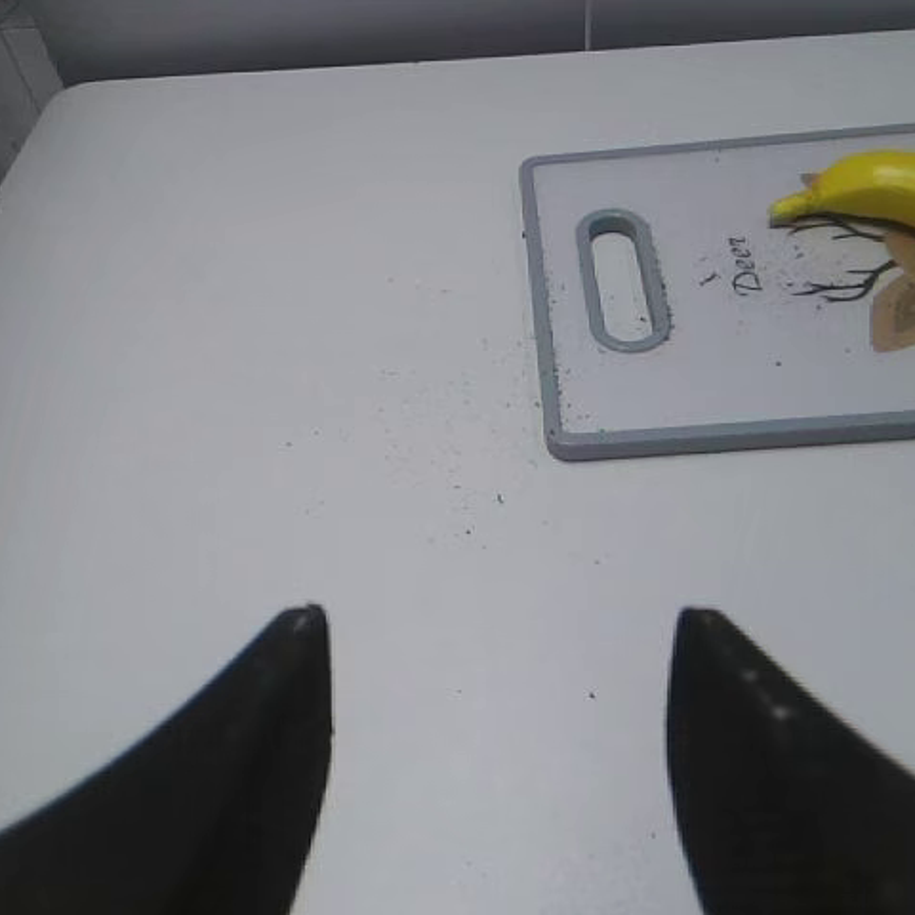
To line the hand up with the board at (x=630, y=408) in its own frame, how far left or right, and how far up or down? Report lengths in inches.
2.5 to the right / 2.7 down
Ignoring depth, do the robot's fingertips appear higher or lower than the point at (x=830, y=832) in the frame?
higher
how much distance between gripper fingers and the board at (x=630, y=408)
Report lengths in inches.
12.6
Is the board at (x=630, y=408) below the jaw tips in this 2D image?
no
